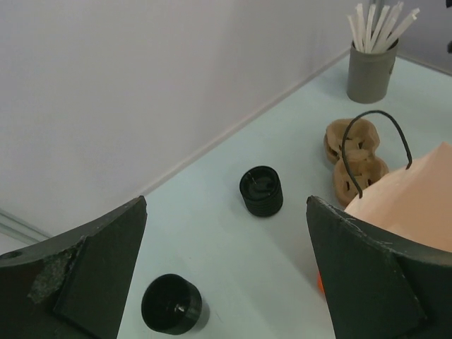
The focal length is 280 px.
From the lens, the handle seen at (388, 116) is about 695 mm away.
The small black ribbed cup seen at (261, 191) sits 618 mm from the camera.
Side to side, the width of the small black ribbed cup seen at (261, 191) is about 85 mm.
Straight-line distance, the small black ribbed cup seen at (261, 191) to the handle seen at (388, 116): 388 mm.
